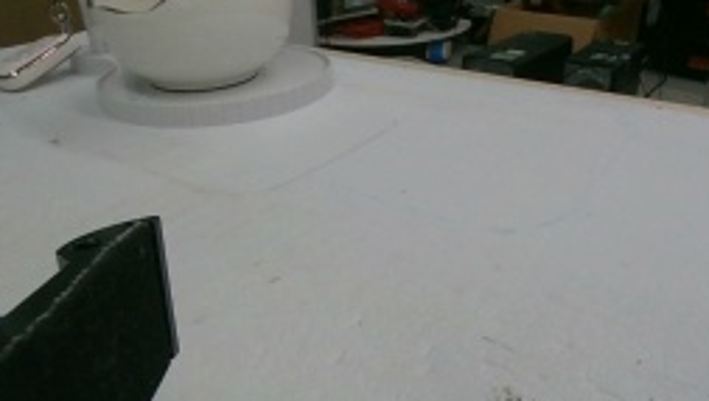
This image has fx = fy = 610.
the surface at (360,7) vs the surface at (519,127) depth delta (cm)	299.7
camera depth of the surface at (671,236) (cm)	24.4
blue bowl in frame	false
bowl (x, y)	(191,4)
